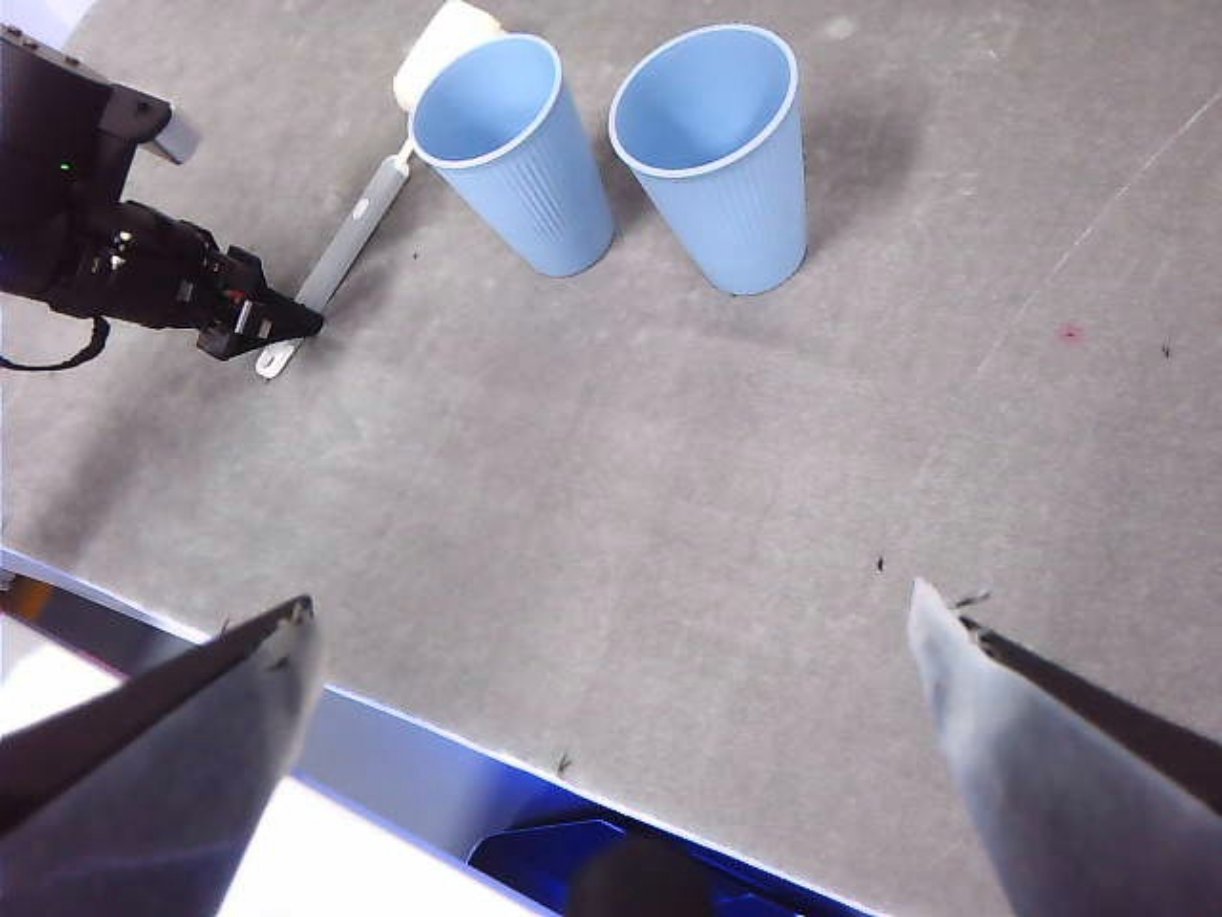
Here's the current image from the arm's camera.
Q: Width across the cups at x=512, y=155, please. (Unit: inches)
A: About 2.9 inches
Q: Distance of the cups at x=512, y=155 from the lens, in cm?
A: About 39.8 centimetres
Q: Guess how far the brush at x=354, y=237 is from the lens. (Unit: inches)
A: About 22.2 inches
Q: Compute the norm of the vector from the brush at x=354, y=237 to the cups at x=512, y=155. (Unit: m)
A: About 0.207 metres
